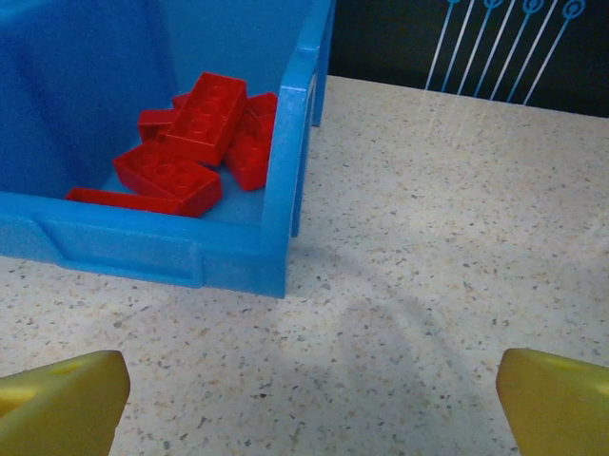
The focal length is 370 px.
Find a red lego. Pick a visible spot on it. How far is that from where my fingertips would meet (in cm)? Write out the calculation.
Where the fingertips would meet: pixel (311, 369), depth ≈ 9.3 cm
Red lego: pixel (148, 170), depth ≈ 23.5 cm
Ahead = object depth - fingertip depth = 23.5 - 9.3 = 14.2 cm
Right of the fingertips ≈ -10.1 cm
Down from the fingertips ≈ -7.3 cm
Distance = sqrt(ahead^2 + right^2 + down^2) = sqrt(14.2^2 + (-10.1)^2 + (-7.3)^2) = 18.9 cm
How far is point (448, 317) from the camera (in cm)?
20.4
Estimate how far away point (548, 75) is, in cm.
39.2
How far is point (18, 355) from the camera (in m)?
0.173
